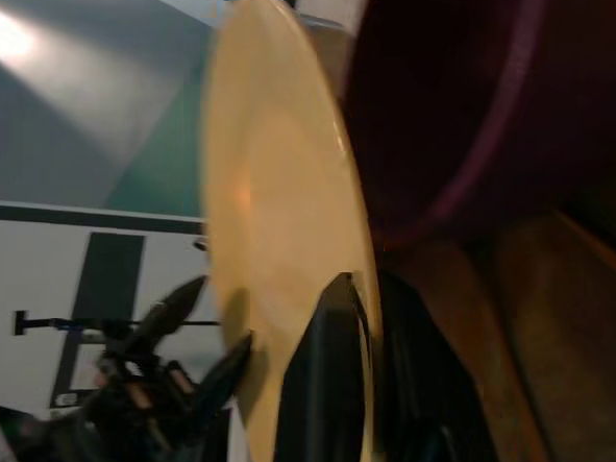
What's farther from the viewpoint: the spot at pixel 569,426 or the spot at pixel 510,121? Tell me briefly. The spot at pixel 569,426.
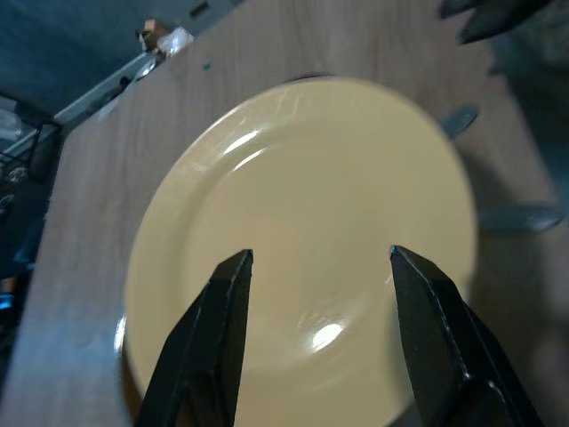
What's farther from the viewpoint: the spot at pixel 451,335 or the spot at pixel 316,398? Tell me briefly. The spot at pixel 316,398.
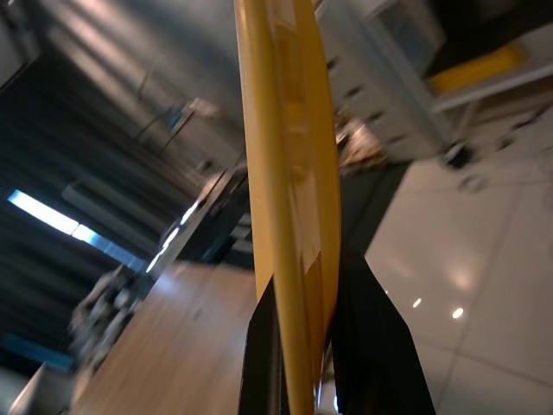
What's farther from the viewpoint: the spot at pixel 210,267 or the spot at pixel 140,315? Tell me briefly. The spot at pixel 140,315.
